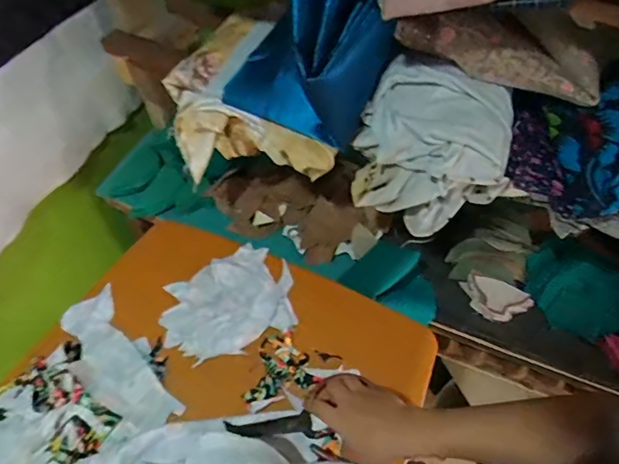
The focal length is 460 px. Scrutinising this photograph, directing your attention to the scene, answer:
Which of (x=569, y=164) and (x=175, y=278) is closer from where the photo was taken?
(x=569, y=164)

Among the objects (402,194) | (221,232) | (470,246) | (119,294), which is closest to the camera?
(402,194)

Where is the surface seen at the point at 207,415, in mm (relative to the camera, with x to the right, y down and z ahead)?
(-123, 224, 580)

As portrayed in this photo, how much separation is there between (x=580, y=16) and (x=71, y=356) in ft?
2.278

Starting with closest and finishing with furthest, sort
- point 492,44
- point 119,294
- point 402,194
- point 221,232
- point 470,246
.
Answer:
1. point 492,44
2. point 402,194
3. point 119,294
4. point 470,246
5. point 221,232

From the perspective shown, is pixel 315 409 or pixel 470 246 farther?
pixel 470 246

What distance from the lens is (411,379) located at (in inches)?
23.29

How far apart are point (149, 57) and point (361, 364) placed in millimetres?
613

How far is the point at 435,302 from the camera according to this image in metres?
0.752

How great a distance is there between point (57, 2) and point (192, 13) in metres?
0.212

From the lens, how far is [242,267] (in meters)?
0.691

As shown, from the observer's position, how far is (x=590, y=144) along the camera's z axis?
1.700 ft

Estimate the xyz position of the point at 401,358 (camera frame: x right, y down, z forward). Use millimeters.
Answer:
(122, 167, 604)

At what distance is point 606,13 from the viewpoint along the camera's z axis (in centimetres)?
42.4

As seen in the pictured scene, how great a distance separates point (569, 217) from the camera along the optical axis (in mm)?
538

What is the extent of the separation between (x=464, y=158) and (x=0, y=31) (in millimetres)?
697

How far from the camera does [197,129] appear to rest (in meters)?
0.665

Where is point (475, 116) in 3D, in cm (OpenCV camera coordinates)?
(19.7, -13.7, 53.5)

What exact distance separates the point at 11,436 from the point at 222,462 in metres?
0.284

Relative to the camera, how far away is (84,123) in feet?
3.004

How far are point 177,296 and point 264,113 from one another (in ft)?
0.928

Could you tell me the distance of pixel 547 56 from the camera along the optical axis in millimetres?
525

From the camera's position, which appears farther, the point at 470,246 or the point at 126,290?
the point at 470,246
